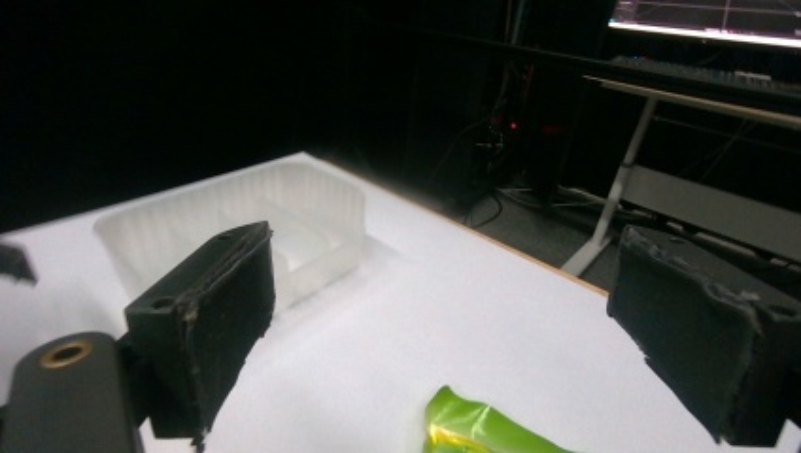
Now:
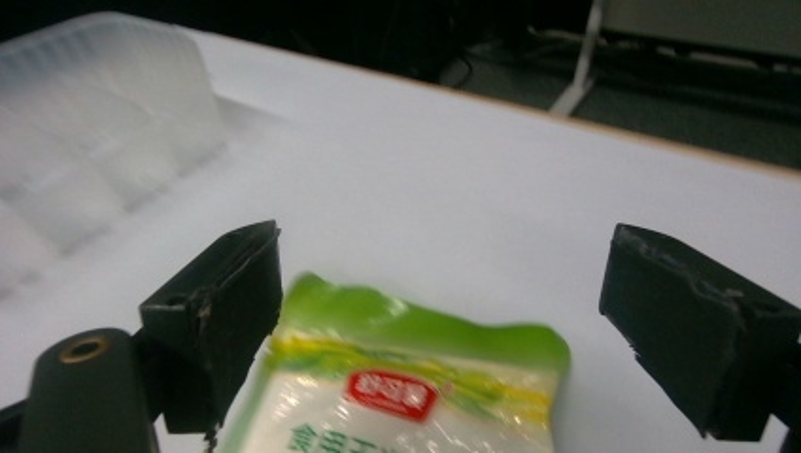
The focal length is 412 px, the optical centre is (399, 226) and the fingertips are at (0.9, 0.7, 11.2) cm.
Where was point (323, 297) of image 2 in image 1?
[455, 405]
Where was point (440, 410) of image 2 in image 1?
out of view
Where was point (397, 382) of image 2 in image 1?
out of view
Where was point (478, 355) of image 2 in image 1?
out of view
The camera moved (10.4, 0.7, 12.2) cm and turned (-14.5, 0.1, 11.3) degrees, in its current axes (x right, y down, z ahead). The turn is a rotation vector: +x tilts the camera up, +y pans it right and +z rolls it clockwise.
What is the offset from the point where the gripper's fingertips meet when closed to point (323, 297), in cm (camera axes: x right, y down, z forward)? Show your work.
Same point in image 1: (455, 405)
Lens distortion: small
With the camera's turn undone = (455, 405) rotated by (14.5, -0.1, -11.3) degrees = (472, 279)
Shift in x = 472 - 323 = 149 px
Pixels from centre = 472 - 399 = 73 px
Depth = (focal length * move right - pixels from centre * move ahead) / shift = (412 * 10.4 - 73 * 12.2) / 149 = (4284.8 - 890.6) / 149 = 3394.2 / 149 = 22.8 cm
Right of the camera = (x - centre x) * depth / focal length = (323 - 399) * 22.8 / 412 = -4.2 cm
Down from the camera = (y - centre y) * depth / focal length = (297 - 226) * 22.8 / 412 = 3.9 cm
From the fingertips = (right, down, depth) - fingertips = (-4.2, 3.9, 22.8) - (0.9, 0.7, 11.2) = (-5.1, 3.2, 11.6) cm
Is that point where the fingertips would close? no
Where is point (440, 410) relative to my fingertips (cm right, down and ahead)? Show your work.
Same point in image 1: out of view, so can't triangulate
Depth by eye ~ 17.0 cm
Right of the camera = (x - centre x) * depth / focal length = (440 - 399) * 17.0 / 412 = 1.7 cm
Down from the camera = (y - centre y) * depth / focal length = (410 - 226) * 17.0 / 412 = 7.6 cm
From the fingertips = (right, down, depth) - fingertips = (1.7, 7.6, 17.0) - (0.9, 0.7, 11.2) = (0.8, 6.9, 5.8) cm
Is that point where the fingertips would close? no
